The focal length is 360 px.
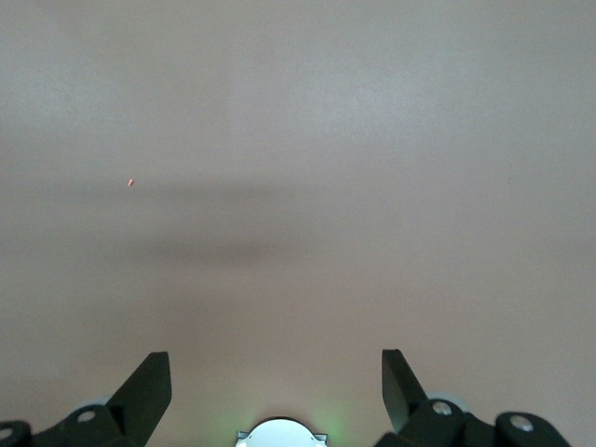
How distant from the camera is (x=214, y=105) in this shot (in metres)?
0.590

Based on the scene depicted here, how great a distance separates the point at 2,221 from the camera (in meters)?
0.645

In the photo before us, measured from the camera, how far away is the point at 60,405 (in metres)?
0.741

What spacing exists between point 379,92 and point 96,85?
1.517 ft

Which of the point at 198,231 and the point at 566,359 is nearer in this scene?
the point at 198,231

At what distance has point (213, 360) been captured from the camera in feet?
2.319

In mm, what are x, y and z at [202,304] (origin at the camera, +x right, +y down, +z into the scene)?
(-184, 151, 678)

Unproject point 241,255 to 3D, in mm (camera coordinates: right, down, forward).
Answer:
(-106, 55, 653)

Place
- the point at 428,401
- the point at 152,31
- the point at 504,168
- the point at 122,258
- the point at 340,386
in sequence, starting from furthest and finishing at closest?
the point at 340,386 → the point at 122,258 → the point at 504,168 → the point at 152,31 → the point at 428,401

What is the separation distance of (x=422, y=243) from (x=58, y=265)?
670mm

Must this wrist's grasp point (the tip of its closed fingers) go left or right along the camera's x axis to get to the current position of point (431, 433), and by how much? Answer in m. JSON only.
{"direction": "right", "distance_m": 0.045}

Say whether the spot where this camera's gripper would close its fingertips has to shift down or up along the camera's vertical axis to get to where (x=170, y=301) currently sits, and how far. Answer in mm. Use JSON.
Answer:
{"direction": "down", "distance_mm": 84}

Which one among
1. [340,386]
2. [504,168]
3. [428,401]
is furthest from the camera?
[340,386]

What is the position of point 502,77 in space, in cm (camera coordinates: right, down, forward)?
(32.3, -23.5, 57.0)

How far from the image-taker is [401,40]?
0.561 m

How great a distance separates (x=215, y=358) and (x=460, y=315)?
477 millimetres

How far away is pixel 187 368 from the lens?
712 mm

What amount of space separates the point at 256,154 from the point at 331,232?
0.188 metres

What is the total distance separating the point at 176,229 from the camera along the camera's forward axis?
2.111 ft

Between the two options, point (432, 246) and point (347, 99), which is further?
point (432, 246)

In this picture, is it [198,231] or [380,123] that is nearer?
[380,123]

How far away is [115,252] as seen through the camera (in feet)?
2.153

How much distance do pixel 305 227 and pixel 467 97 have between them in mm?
341

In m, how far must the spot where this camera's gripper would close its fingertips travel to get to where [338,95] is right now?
0.503

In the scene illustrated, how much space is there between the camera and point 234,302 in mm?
675

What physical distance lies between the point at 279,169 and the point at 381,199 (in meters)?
0.182

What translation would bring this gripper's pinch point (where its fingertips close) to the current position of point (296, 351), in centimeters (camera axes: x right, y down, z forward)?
(0.3, 18.6, 53.4)
